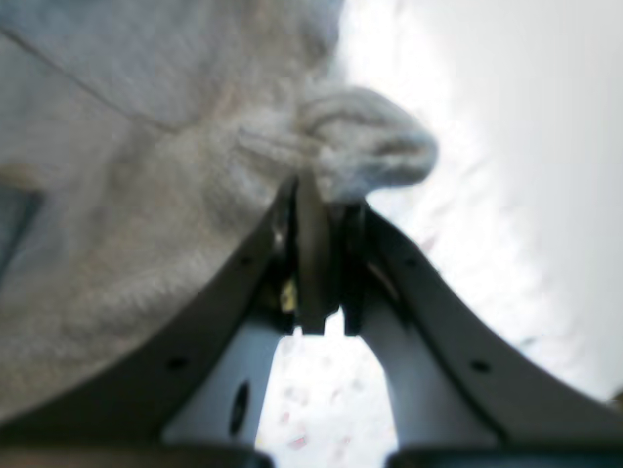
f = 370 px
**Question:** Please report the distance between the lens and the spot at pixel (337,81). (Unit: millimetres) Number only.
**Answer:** 217

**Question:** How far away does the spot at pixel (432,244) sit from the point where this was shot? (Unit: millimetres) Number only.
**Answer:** 234

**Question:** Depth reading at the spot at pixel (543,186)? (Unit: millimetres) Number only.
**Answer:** 236

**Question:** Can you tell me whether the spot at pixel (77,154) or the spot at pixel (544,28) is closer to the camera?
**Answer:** spot at pixel (77,154)

